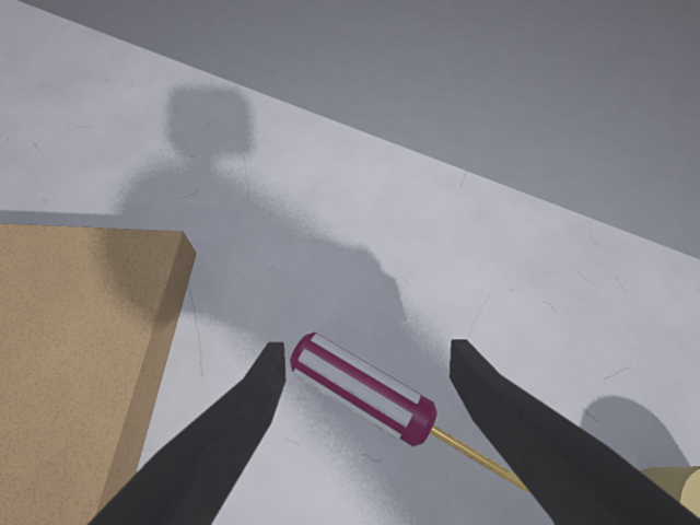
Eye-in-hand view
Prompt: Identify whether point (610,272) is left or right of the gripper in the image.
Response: That's right.

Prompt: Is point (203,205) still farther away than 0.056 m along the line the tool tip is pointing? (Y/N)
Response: Y

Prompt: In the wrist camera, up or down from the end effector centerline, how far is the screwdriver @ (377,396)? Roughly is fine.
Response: 0.02 m down in the tool frame.

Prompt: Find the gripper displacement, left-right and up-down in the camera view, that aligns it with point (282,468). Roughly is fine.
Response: About 0.04 m to the left and 0.05 m down.

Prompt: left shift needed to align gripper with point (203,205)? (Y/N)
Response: Y

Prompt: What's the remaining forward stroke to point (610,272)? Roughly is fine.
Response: 0.08 m or so.

